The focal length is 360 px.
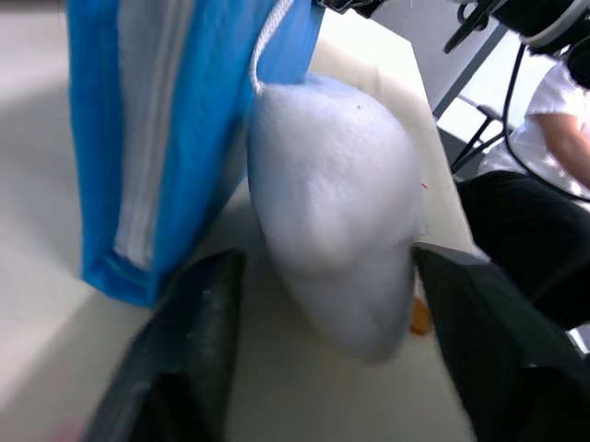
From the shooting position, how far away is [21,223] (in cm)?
9.1

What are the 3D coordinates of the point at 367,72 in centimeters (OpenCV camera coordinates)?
(7.4, -14.8, 36.1)

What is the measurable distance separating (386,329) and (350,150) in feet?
0.14

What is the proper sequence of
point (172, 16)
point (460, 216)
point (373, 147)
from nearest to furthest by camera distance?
point (172, 16) → point (373, 147) → point (460, 216)

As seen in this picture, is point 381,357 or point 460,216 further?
point 460,216

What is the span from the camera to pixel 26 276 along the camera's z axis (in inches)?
3.33

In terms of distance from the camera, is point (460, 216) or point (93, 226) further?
point (460, 216)

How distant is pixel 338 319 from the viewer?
0.08 meters

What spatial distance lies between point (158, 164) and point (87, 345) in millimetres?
46

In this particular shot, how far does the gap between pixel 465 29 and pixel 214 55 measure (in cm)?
24.2

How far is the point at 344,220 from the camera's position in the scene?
69 millimetres

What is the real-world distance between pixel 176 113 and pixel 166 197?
1.8 centimetres

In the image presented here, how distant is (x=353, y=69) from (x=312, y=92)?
29.8 cm

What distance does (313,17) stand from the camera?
6.75 inches

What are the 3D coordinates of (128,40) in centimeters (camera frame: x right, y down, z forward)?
(-2.6, -2.9, 5.7)

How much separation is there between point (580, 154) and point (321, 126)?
1051 mm

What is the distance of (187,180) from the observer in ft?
0.24

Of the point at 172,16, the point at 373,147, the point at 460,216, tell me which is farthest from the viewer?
the point at 460,216

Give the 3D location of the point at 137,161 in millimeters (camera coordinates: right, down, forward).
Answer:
(-30, -11, 69)

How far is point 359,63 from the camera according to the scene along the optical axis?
1.211ft

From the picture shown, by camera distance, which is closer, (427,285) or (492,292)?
(492,292)

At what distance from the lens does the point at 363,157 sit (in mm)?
72

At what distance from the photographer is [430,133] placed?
30.7 cm
